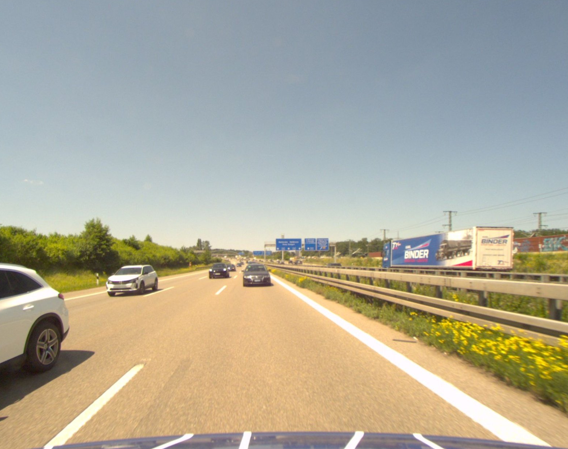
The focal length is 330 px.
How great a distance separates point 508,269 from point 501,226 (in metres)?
2.74

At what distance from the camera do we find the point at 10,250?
2598cm

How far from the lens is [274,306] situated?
11.8 meters

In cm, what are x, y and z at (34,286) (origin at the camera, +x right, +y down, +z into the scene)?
(-392, 95, 469)

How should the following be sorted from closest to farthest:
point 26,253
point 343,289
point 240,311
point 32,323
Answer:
point 32,323 < point 240,311 < point 343,289 < point 26,253

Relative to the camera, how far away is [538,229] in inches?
881

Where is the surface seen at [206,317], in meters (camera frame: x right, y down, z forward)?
(-2.45, 2.87, 9.71)

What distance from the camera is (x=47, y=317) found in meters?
4.50

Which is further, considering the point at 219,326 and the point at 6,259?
the point at 6,259

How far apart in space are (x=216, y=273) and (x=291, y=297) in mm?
19701

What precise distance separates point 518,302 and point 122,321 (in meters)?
9.45

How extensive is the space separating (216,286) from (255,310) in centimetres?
1241

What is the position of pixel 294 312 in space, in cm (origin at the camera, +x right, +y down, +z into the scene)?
(27, 283, 1039)

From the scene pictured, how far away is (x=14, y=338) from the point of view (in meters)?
3.79

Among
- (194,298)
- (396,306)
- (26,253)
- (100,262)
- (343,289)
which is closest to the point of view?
(396,306)

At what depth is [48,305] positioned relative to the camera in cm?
467

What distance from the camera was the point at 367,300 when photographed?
11.6 meters

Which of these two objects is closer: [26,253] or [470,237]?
[470,237]

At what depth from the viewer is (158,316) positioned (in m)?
10.0

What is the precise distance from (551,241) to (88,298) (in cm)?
5291

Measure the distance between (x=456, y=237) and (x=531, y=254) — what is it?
4.98 meters

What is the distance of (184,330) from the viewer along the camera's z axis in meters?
7.80

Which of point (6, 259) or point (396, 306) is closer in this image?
point (396, 306)
